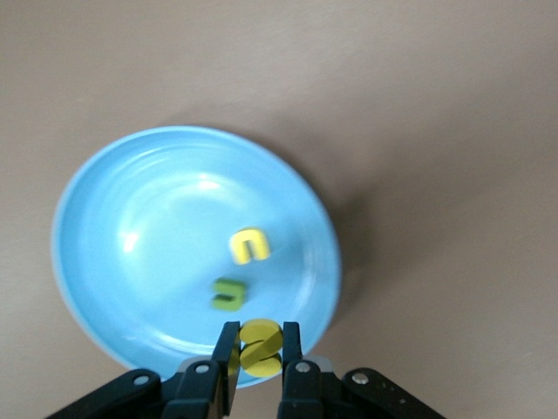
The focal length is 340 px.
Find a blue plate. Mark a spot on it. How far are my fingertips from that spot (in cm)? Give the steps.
Where the fingertips would meet: pixel (260, 341), depth ≈ 16.4 cm
Blue plate: pixel (150, 214), depth ≈ 24.2 cm
Forward = object depth - fingertip depth = 24.2 - 16.4 = 7.8 cm
Right of the fingertips ≈ -8.4 cm
Down from the fingertips ≈ -6.2 cm
Distance = √(forward² + right² + down²) = √(7.8² + (-8.4)² + (-6.2)²) = 13.0 cm
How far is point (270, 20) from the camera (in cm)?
20.3
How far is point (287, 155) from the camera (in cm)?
22.6
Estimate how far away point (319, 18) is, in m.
0.201
